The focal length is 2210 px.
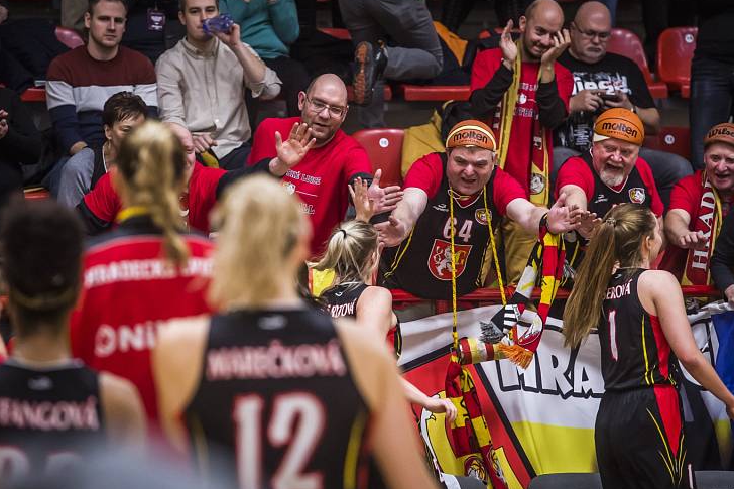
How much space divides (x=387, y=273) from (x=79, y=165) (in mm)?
1802

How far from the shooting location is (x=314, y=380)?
16.3ft

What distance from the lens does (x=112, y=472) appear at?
2.88 meters

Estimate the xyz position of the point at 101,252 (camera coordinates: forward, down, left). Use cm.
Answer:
(568, 2, 68)

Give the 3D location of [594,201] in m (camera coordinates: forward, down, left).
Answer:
(12.71, -0.25, -1.31)

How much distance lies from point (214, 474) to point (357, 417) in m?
0.52

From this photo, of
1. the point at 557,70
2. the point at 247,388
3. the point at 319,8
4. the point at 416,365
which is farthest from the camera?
the point at 319,8

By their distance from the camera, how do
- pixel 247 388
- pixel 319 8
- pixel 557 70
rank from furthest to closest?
pixel 319 8, pixel 557 70, pixel 247 388

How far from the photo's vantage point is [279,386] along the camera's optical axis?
4946 millimetres

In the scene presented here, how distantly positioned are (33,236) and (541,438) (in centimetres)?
697

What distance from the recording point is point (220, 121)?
13.8 meters

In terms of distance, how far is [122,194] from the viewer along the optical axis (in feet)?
18.7

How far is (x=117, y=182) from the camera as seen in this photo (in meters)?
5.70

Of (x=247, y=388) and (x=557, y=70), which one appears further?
(x=557, y=70)

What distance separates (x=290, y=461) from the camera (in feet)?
16.3

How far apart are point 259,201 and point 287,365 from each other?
0.37 meters

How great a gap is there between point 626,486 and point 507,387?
1.91 meters

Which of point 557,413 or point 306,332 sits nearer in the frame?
point 306,332

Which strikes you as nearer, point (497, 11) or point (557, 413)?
point (557, 413)

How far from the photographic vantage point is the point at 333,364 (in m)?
5.01

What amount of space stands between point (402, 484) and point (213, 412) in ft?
1.74

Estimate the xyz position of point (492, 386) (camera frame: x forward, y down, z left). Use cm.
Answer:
(1173, 76, -67)

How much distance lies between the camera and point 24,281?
5.05 metres
